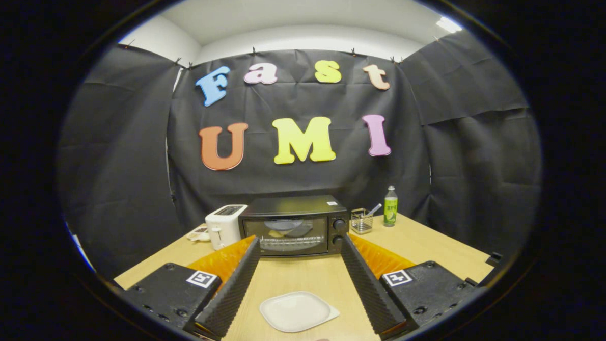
Is the spot at pixel [384, 89] out past 220 cm from the camera?
A: Yes B: No
B
is the oven seen at [293, 224] further away than 71 cm from cam
A: Yes B: No
B
What is the distance between the spot at pixel [219, 232] and the oven seen at [293, 224], measured point to point?
A: 43.1 cm B: 16.0 cm C: 70.9 cm D: 26.3 cm
D
What is the depth value of the spot at pixel [200, 266]?
A: 14.5 cm B: 7.2 cm
B
